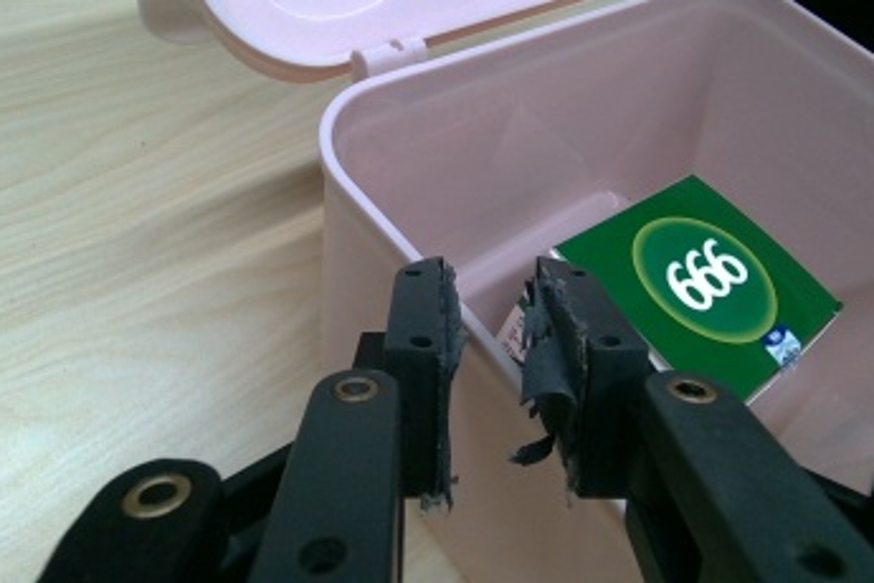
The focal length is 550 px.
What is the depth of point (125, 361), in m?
0.213
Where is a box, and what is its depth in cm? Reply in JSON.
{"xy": [492, 145], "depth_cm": 20.1}
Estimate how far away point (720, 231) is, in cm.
20.6
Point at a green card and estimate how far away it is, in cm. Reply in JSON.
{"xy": [728, 310], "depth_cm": 18.4}
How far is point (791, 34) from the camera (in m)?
0.223
